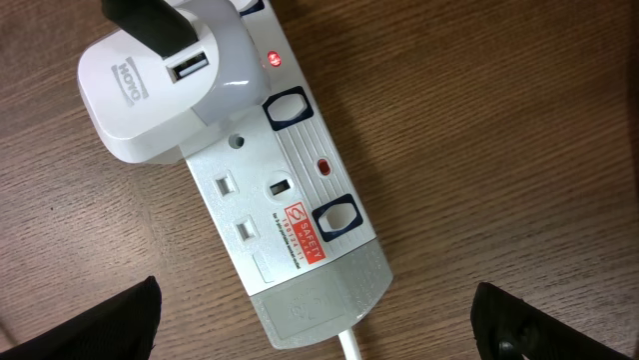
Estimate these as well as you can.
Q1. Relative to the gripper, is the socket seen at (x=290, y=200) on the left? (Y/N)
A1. Y

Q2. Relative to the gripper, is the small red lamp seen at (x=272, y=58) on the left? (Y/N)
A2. Y

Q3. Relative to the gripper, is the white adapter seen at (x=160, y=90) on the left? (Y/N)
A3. Y

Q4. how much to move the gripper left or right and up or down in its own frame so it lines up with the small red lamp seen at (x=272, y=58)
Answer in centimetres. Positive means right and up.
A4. (-2.1, 6.0)

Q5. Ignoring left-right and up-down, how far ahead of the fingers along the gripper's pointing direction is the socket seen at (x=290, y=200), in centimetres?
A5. 5.8

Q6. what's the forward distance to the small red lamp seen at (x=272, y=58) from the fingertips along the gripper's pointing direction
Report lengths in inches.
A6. 3.3

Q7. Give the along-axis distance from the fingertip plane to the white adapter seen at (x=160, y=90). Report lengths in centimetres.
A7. 4.3

